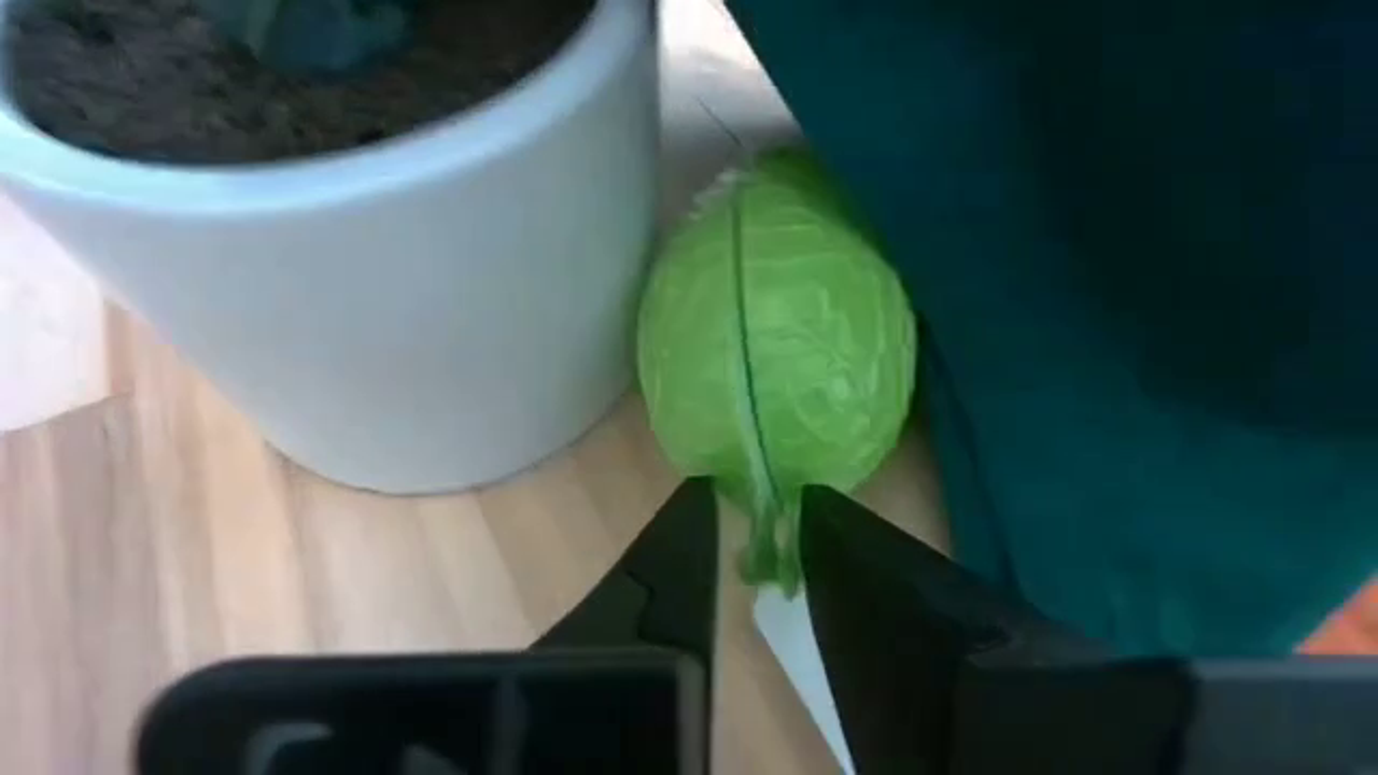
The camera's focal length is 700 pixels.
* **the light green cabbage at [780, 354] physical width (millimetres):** 48
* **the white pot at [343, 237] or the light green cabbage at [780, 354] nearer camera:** white pot
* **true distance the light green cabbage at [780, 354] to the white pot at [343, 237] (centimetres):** 6.2
